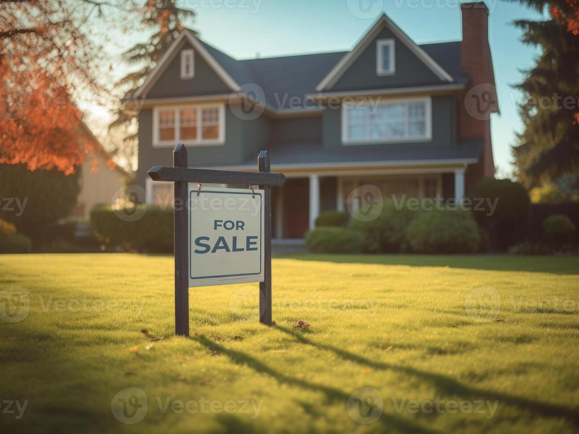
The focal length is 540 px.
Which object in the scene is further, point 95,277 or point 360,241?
point 360,241

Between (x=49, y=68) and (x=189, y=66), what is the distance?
13421 millimetres

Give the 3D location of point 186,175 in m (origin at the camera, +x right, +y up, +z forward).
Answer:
(-1.02, 0.41, 5.34)

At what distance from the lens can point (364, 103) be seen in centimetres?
2314

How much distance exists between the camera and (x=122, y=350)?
4696 millimetres

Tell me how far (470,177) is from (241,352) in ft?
69.1

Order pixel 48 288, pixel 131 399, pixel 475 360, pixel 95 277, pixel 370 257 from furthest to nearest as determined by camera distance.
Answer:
pixel 370 257 → pixel 95 277 → pixel 48 288 → pixel 475 360 → pixel 131 399

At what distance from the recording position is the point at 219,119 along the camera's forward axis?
2389cm

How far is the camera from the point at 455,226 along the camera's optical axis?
17306 mm

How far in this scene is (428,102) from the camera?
22426 millimetres

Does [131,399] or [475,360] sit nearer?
[131,399]

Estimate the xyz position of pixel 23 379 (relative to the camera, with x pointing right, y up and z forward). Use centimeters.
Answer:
(-193, -118, 390)

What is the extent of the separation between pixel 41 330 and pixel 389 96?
1947 cm

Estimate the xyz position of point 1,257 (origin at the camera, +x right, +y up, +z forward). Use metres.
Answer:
(-8.47, -1.18, 15.77)

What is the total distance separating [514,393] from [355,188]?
20.5 metres

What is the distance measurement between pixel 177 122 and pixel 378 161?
30.5 feet

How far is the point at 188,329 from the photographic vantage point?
5421mm

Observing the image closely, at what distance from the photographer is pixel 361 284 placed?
9287 millimetres

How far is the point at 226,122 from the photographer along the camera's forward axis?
23.8 meters

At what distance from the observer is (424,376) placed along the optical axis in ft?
13.1

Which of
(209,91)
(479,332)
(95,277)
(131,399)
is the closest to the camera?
(131,399)

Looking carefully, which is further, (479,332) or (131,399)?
(479,332)

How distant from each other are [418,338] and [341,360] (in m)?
1.05
